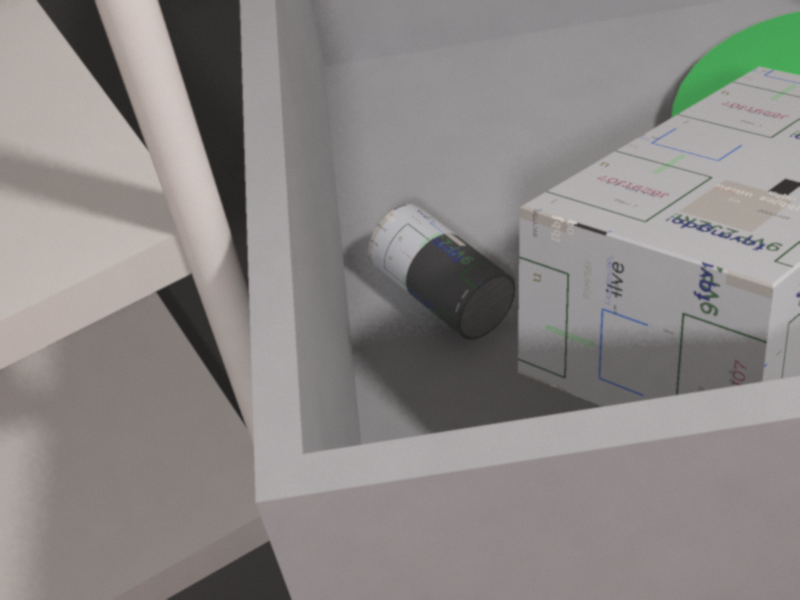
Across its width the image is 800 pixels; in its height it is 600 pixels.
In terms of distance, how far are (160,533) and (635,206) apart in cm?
22.1

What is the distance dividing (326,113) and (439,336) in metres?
0.150

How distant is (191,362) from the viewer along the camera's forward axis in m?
0.577

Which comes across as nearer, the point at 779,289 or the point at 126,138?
the point at 779,289

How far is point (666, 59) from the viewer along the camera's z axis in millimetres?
690

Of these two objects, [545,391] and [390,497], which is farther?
[545,391]

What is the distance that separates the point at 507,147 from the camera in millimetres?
661

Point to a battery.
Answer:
(442, 271)

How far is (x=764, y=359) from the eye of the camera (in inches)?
16.22

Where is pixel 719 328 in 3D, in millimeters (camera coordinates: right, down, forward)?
(99, 9, 419)

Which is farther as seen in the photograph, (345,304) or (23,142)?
(345,304)

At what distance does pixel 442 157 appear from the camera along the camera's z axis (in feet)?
2.173

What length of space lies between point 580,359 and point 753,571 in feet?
0.337

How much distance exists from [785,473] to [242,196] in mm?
376

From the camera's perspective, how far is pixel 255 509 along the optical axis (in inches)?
20.57

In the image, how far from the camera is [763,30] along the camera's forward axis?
2.211ft

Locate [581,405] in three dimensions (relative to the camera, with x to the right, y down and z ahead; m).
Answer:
(0.074, 0.043, 0.552)

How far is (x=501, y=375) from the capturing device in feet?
1.862
